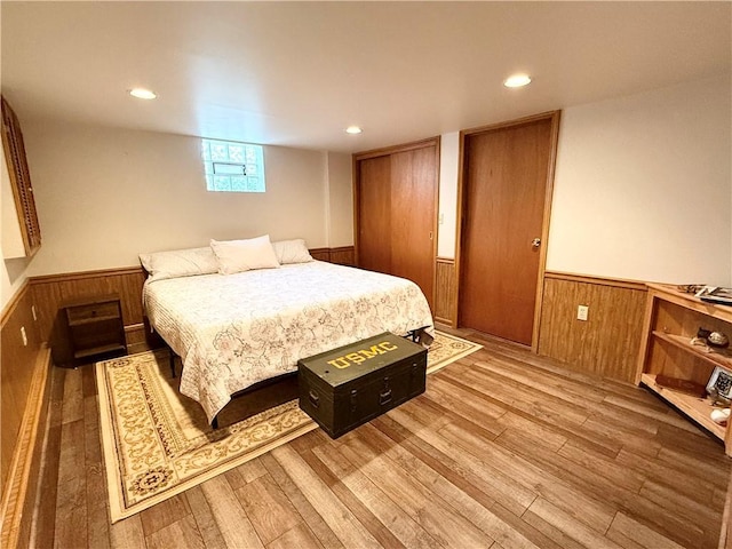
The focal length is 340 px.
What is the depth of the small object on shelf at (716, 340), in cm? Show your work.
Endpoints: (706, 339), (728, 339)
True size ≈ 12.8 cm
Size in the image = 728 − 706 = 22 px
Distance = focal length × true size ÷ size in the image = 340 × 12.8 ÷ 22 = 197.8 cm
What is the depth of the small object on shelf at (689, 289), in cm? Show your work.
Endpoints: (676, 287), (706, 286)
True size ≈ 18.2 cm
Size in the image = √((706 − 676)² + (287 − 286)²) = 30 px
Distance = focal length × true size ÷ size in the image = 340 × 18.2 ÷ 30 = 206.3 cm
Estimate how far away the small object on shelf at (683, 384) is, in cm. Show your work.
Endpoints: (655, 379), (705, 392)
True size ≈ 34.0 cm
Size in the image = √((705 − 655)² + (392 − 379)²) = 52 px
Distance = focal length × true size ÷ size in the image = 340 × 34.0 ÷ 52 = 222.3 cm
